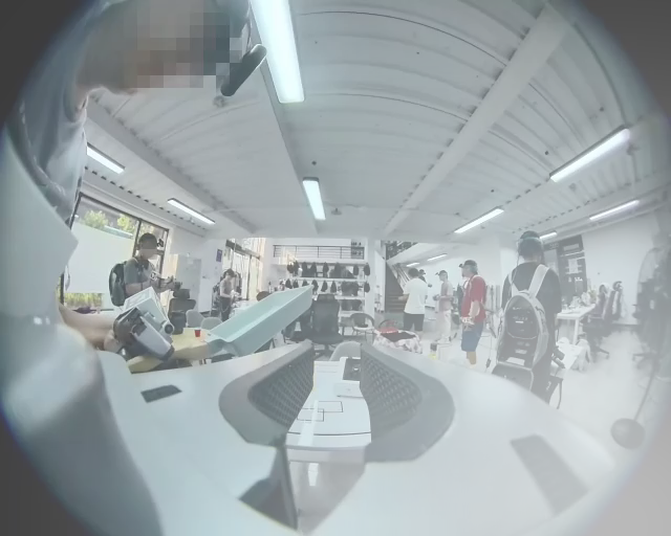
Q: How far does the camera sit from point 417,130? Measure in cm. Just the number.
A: 132
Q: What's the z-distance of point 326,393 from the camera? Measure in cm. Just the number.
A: 59
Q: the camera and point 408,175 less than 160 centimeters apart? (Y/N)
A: N
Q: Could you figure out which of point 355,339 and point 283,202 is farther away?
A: point 355,339
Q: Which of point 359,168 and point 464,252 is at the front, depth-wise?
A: point 359,168
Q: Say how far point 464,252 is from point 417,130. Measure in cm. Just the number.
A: 501
